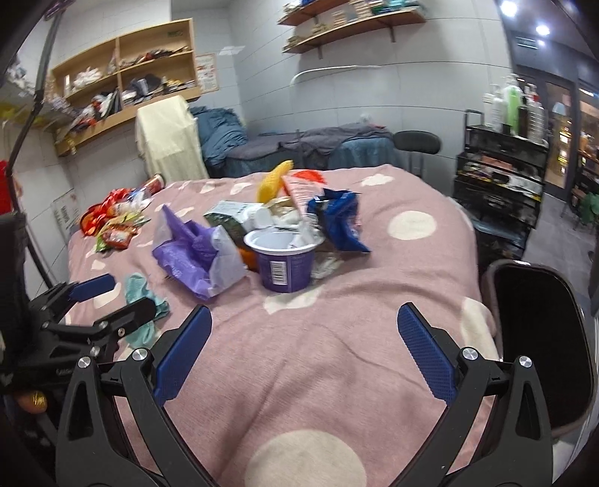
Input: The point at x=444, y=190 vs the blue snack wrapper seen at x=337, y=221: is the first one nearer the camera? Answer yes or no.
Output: No
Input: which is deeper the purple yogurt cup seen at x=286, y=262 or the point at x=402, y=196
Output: point at x=402, y=196
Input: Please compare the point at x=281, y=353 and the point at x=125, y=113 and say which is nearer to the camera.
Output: point at x=281, y=353
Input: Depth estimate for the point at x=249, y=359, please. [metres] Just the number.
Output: 0.144
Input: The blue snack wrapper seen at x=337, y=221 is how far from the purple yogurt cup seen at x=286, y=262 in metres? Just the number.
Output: 0.074
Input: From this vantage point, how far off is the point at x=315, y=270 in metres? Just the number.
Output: 0.294
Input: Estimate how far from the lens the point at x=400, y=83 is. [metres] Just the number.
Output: 1.099
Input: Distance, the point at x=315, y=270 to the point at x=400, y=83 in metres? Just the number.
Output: 1.435
